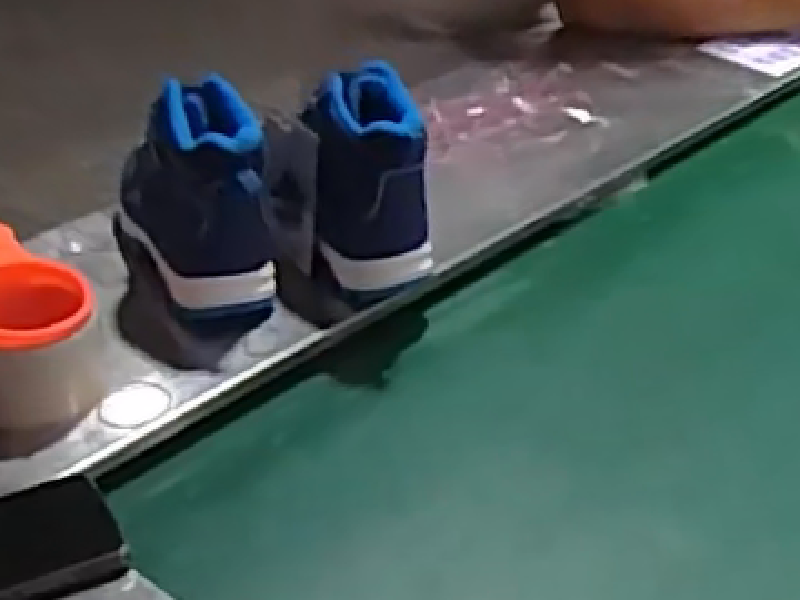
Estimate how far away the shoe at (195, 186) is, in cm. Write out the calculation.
Opposite edges: (175, 80), (197, 328)
True size across the line of sight: about 17.3 cm
Apparent size = sqrt((197 - 175)^2 + (328 - 80)^2) = 249 px
Focal length: about 1240 px
Distance = focal length * true size / apparent size = 1240 * 17.3 / 249 = 86.2 cm
